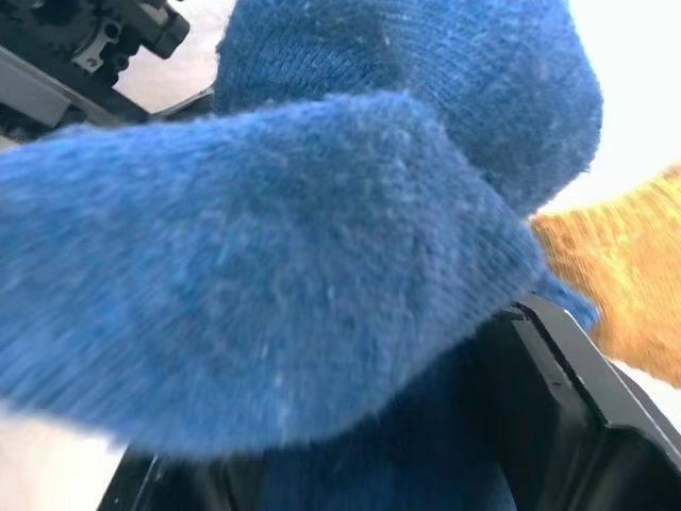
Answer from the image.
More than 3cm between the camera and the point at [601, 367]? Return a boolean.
true

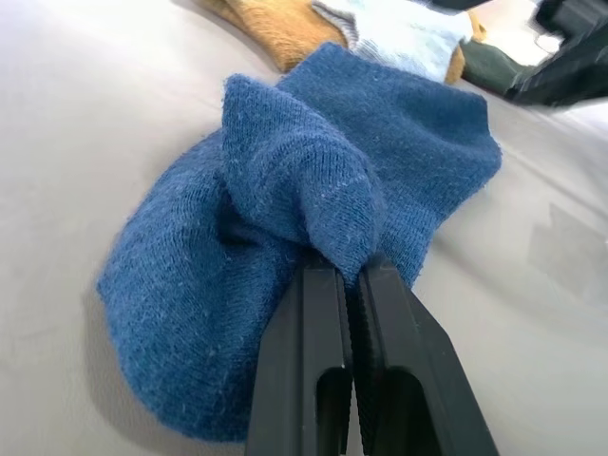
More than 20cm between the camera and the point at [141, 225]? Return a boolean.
false

